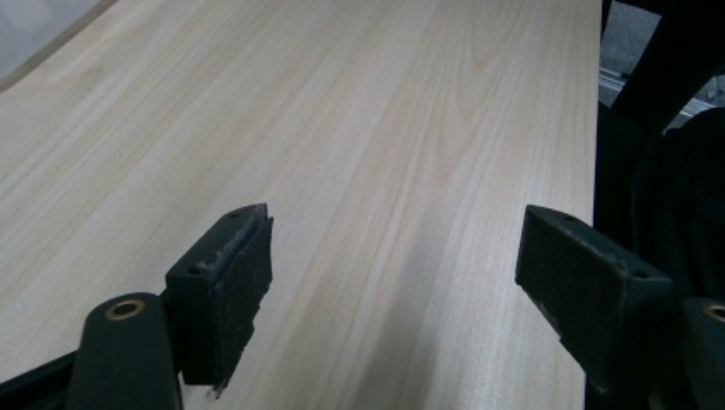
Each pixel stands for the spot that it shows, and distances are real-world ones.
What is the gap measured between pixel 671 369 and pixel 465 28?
0.692 feet

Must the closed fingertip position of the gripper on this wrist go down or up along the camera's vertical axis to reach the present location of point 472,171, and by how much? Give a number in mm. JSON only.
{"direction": "up", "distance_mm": 23}

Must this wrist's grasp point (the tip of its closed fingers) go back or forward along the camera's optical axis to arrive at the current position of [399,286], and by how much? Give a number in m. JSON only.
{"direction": "forward", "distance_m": 0.027}

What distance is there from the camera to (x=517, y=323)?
13.8 centimetres

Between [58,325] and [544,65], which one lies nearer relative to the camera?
[58,325]

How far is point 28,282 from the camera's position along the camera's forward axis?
12.4 centimetres

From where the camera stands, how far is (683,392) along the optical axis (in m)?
0.061

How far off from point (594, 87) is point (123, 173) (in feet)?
0.802

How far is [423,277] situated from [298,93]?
107 mm

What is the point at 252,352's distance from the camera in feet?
0.402

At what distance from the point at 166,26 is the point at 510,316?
0.215m

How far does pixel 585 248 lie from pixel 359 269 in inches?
3.22

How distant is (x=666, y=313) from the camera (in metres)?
0.067

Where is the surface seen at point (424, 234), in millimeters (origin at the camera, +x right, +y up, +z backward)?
(25, -12, -152)

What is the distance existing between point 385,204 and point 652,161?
224 millimetres

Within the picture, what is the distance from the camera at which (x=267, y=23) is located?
204mm

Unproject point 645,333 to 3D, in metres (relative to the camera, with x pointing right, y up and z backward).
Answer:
(0.052, -0.024, -0.067)

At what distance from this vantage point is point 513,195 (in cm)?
16.7

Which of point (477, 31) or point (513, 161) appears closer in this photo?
point (513, 161)

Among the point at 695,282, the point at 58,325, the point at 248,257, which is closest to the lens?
the point at 248,257

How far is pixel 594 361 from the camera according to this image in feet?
0.235

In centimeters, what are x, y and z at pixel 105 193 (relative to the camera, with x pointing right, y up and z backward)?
(-10.0, 0.4, -14.3)

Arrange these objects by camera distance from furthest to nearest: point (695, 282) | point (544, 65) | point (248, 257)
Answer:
point (544, 65) → point (695, 282) → point (248, 257)

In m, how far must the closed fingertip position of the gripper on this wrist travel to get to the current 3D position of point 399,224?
0.040

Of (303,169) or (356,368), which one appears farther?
(303,169)

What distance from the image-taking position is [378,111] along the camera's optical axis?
182 millimetres

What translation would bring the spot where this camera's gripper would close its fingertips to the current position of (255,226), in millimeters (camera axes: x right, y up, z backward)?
(-35, 2, 26)
